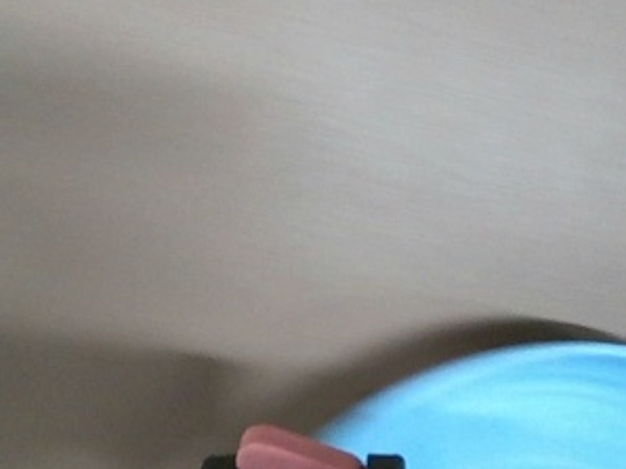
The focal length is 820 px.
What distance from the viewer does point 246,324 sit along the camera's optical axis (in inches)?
8.28

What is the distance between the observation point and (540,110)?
0.699 feet

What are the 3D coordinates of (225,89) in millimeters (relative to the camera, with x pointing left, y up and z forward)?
(21, 36, 201)

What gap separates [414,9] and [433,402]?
3.95 inches

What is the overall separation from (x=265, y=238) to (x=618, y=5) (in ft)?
0.371

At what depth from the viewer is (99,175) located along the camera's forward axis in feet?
0.655

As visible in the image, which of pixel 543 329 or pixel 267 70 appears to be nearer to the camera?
pixel 267 70

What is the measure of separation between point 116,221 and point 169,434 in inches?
2.21

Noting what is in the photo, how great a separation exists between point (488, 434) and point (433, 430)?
0.054 ft

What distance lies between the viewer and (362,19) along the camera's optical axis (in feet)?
0.666

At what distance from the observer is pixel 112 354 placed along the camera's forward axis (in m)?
0.207

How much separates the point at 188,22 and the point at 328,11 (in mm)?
35

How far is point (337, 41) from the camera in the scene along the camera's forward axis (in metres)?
0.203

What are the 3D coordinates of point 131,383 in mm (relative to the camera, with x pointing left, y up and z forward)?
(45, -37, 209)

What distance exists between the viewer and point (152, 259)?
20.5cm

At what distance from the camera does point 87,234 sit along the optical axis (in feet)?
0.661

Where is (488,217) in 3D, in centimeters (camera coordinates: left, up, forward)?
(-4.7, 0.5, 21.5)

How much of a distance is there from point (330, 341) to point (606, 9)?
11.5 cm

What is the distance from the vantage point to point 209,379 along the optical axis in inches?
8.31
